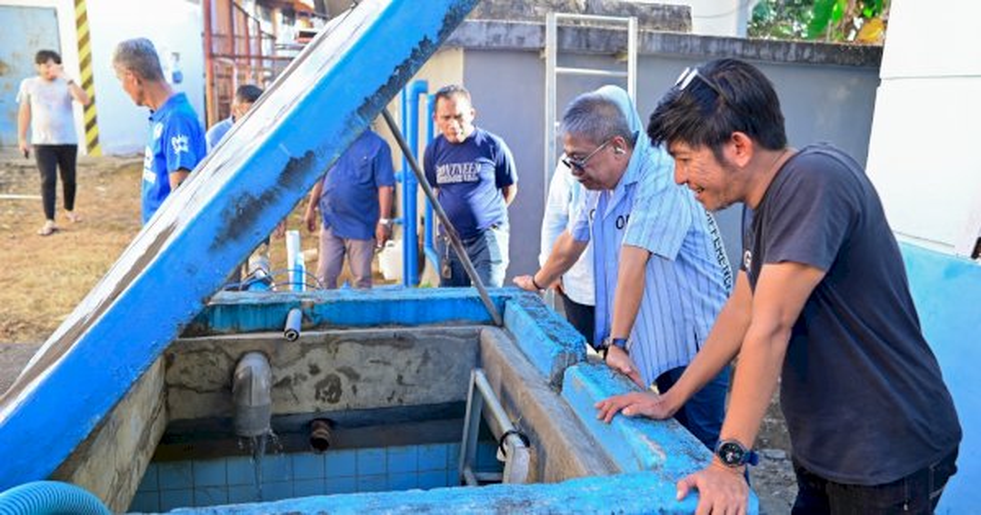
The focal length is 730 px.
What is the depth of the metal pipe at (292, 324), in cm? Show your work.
Opposite edges: (295, 307), (291, 341)
Actual size ≈ 10.9 cm
Size in the image = √((295 − 291)² + (341 − 307)²) = 34 px
Depth = focal length × actual size / size in the image = 730 × 10.9 / 34 = 234.0 cm
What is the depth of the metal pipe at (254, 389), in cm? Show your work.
Opposite edges: (251, 351), (251, 437)
Actual size ≈ 26.7 cm
Size in the image = 437 − 351 = 86 px
Depth = focal length × actual size / size in the image = 730 × 26.7 / 86 = 226.6 cm
